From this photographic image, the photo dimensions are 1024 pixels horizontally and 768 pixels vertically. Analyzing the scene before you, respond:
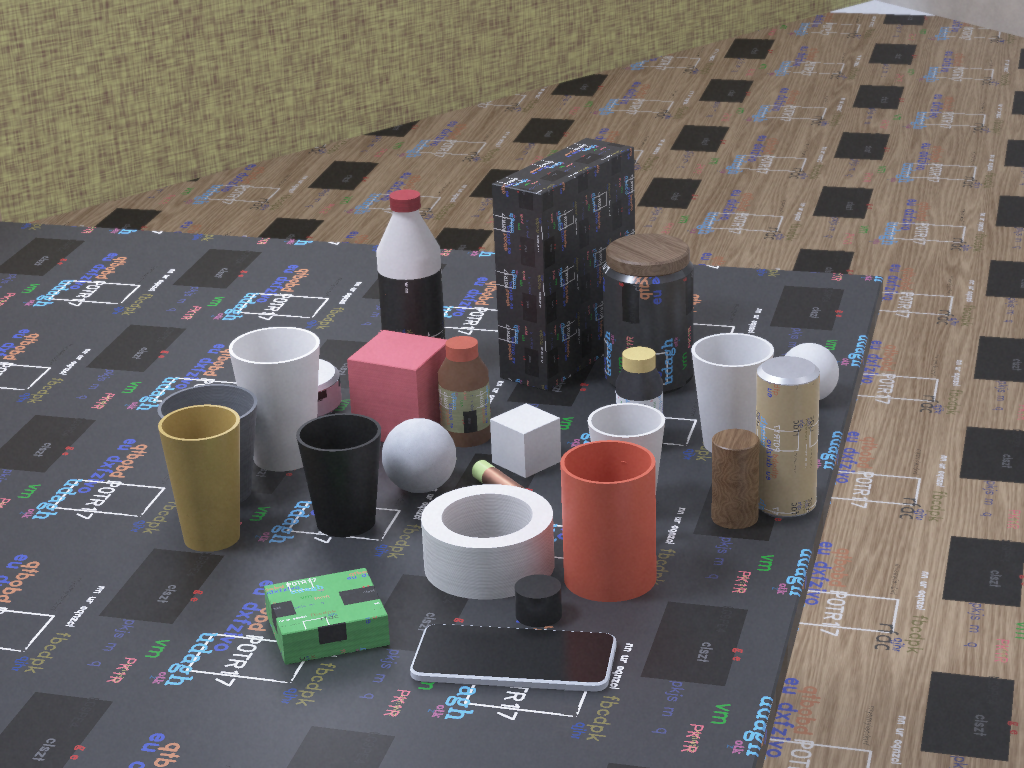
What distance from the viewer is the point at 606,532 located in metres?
1.646

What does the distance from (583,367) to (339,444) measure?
35.7 cm

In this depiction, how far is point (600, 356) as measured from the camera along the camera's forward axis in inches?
82.78

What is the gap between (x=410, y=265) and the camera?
2.009m

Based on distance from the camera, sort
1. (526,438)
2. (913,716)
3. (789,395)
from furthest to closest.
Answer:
(913,716) → (526,438) → (789,395)

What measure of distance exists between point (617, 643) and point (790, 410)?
0.265m

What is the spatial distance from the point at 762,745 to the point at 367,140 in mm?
3866

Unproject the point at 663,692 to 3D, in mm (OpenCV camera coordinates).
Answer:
(114, 232, 1553)

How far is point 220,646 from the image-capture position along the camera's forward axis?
1634 millimetres

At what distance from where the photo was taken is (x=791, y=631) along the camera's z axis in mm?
1631

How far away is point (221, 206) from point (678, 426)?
3020 mm

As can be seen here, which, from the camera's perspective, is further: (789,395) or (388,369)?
(388,369)

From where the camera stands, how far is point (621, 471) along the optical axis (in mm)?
1702

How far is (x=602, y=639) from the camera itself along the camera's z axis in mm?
1607

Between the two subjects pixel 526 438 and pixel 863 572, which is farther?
pixel 863 572

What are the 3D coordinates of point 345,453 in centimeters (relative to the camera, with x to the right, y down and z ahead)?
(-14.0, 5.9, 174.1)

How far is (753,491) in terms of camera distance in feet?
5.786

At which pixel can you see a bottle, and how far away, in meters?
(464, 393), 1.910 meters
